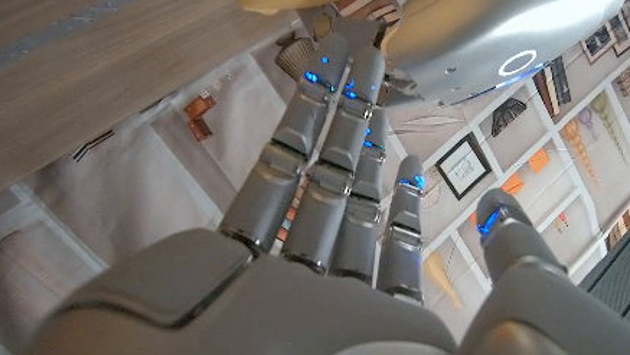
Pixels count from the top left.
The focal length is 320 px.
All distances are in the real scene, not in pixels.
From pixel (216, 140) to pixel (71, 132) it is 18.2 centimetres.
In camera coordinates, pixel (74, 58) has a depth of 35.1 centimetres.
Pixel (74, 49) is at a depth of 34.0 centimetres.
